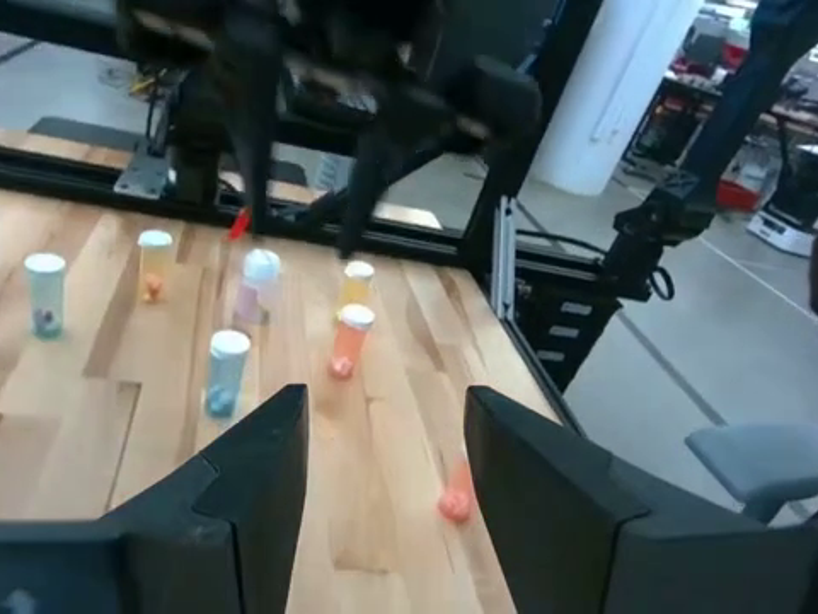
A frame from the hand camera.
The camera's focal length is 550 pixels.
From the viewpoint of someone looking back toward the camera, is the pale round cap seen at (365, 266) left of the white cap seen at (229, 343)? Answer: yes
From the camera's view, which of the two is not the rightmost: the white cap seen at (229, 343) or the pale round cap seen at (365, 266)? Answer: the white cap
